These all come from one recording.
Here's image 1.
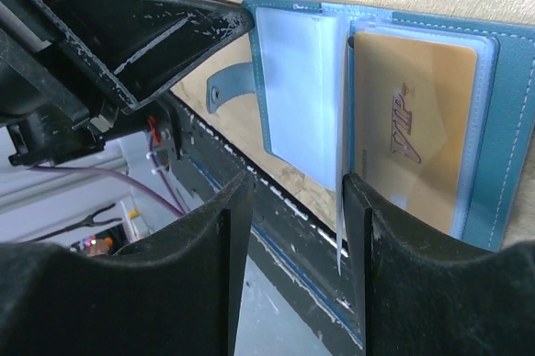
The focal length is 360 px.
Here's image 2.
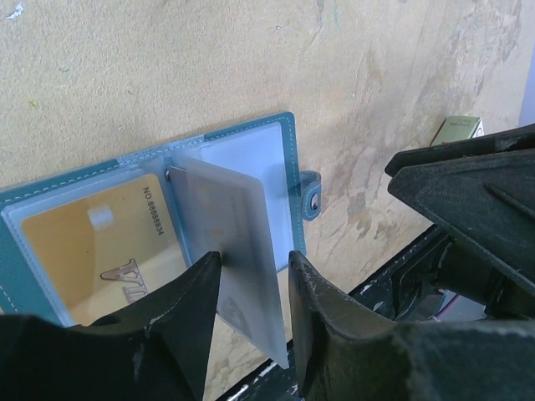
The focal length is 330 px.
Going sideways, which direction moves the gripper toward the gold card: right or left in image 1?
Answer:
right
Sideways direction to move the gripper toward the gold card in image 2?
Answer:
left
